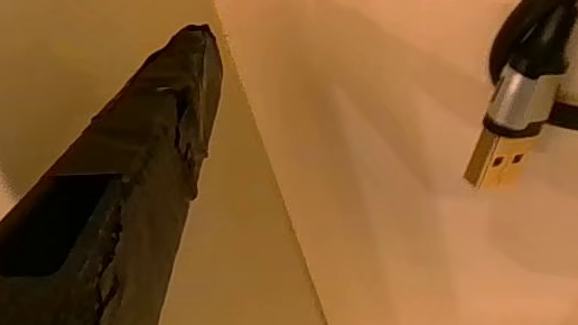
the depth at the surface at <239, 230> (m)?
It's 0.170 metres away.
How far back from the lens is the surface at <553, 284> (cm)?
Roughly 17.4 centimetres from the viewpoint.
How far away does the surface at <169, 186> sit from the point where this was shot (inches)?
I'd say 4.2 inches.
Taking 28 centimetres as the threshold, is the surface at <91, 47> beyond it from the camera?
no
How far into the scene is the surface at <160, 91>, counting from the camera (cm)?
The depth is 11.1 centimetres.
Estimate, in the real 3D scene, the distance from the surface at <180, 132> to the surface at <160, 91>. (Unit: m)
Roughly 0.007 metres in a straight line.
